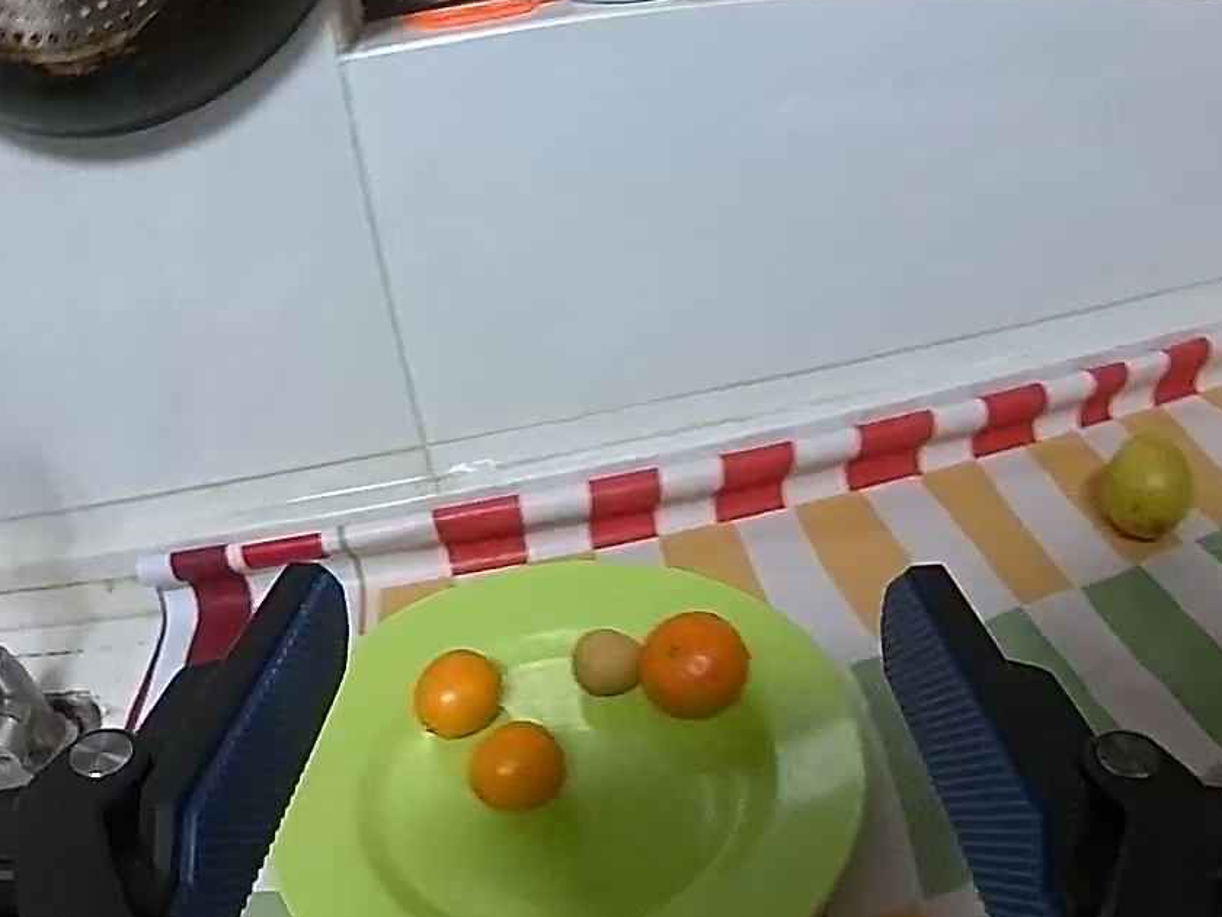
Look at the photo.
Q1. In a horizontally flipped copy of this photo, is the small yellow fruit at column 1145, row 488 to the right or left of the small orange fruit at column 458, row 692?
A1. left

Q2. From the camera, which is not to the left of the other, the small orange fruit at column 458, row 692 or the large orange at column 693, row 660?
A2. the large orange

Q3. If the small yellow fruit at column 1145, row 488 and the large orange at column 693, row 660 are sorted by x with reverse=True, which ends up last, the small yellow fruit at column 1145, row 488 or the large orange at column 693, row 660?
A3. the large orange

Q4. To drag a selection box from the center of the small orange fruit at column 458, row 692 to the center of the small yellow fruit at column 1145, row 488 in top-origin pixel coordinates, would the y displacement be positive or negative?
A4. negative

